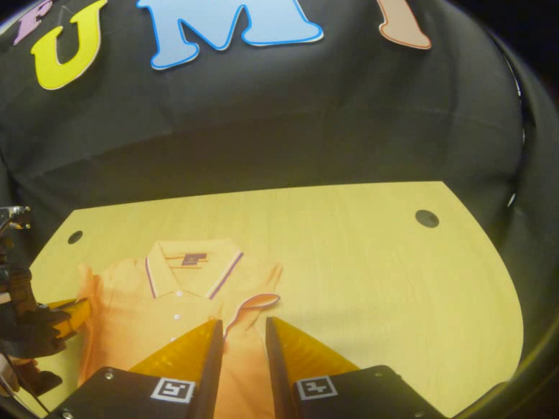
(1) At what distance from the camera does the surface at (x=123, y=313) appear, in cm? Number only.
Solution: 25.3
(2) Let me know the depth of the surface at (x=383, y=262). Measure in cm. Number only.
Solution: 32.9
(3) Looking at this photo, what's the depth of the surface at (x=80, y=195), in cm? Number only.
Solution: 49.9
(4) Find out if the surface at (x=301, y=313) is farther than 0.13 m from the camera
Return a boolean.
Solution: true
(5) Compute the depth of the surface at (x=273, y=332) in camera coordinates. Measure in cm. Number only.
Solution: 12.6
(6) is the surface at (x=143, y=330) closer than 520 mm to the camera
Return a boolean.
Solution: true
